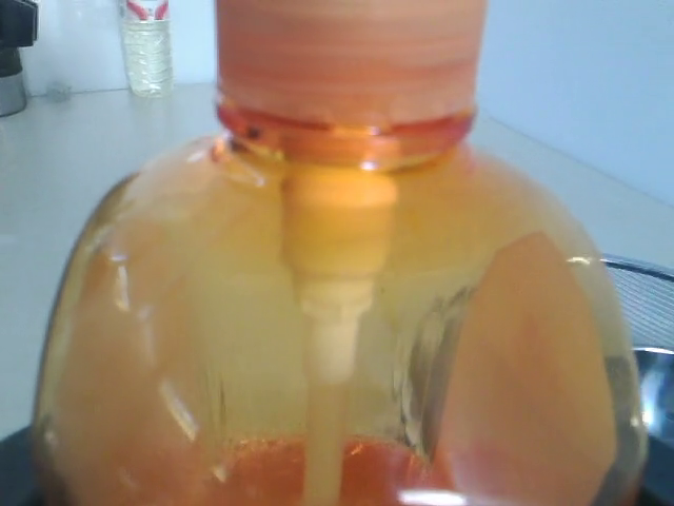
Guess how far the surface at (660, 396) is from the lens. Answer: about 9.7 in
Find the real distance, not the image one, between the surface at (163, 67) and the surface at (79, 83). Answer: about 4.7 in
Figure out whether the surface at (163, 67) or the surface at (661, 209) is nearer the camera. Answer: the surface at (661, 209)
